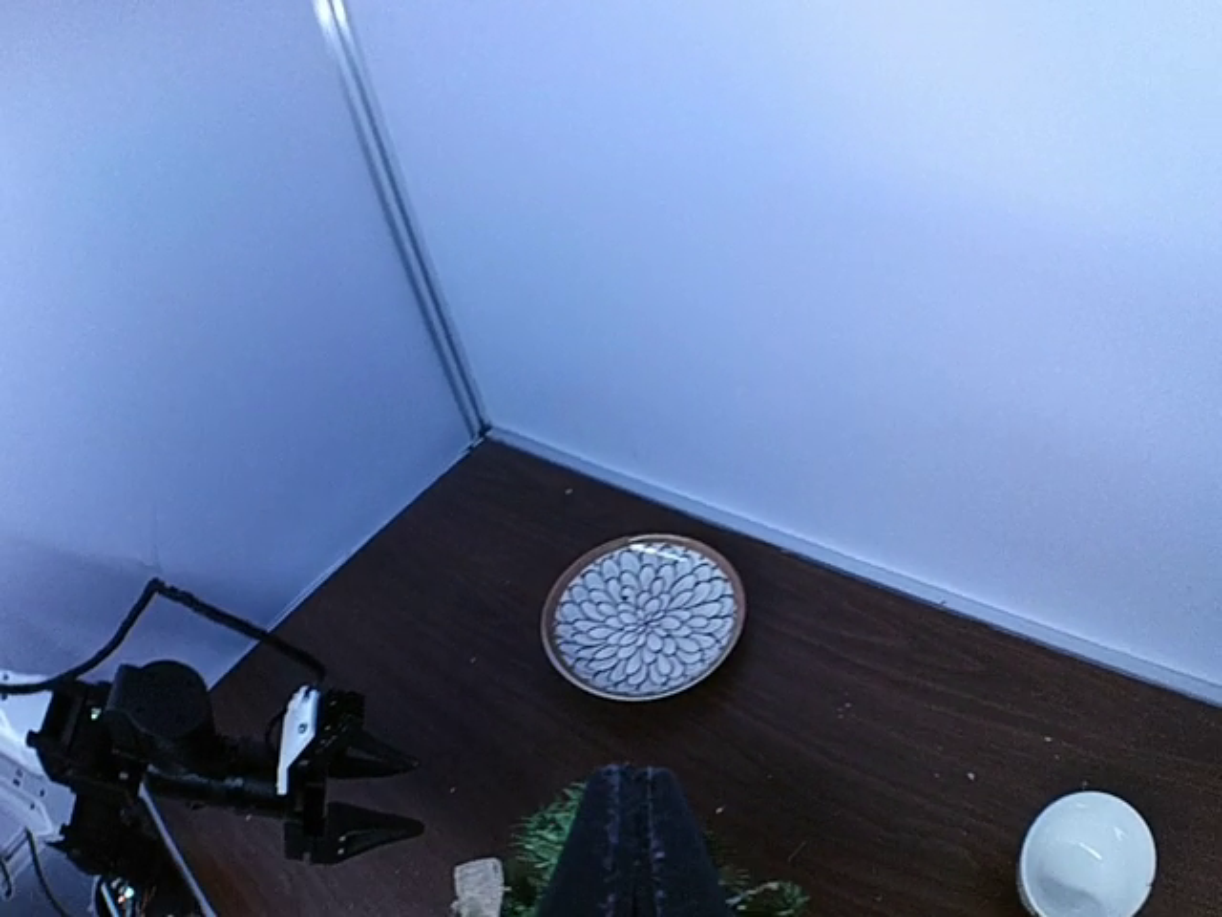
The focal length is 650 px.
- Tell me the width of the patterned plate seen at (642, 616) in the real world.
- 0.205 meters.
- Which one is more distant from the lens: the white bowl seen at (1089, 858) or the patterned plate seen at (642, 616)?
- The patterned plate.
